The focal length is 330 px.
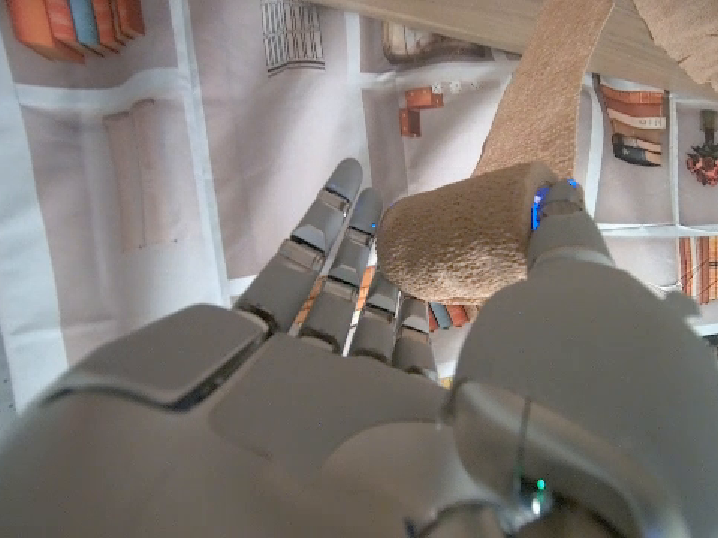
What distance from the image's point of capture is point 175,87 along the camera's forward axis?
14.82 inches

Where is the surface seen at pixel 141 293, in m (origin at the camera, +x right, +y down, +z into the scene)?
(-0.223, 0.025, 0.378)

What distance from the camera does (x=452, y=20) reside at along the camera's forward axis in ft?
1.239

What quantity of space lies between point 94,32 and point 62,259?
0.703ft

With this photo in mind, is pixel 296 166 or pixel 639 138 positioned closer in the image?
pixel 296 166

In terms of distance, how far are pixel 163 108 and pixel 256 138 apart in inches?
3.59

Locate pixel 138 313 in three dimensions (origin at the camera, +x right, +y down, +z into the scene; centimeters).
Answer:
(-22.6, 4.3, 37.8)

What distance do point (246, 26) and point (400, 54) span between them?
174mm

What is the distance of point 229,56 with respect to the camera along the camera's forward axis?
0.380 meters

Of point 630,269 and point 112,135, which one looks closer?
point 112,135

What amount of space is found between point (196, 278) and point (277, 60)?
0.781 feet

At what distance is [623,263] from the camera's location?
18.39 inches

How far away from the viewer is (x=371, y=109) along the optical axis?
0.412m

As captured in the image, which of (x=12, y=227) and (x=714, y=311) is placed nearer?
(x=12, y=227)

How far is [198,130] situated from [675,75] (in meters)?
0.634

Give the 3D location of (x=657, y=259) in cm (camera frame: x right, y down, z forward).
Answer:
(46.8, -1.4, 46.7)

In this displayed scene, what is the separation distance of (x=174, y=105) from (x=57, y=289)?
0.677 ft

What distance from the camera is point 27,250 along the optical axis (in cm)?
36.6

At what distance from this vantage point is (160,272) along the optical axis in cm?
38.0

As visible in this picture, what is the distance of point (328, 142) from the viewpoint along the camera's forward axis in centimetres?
40.4

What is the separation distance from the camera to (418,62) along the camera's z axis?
1.363 feet
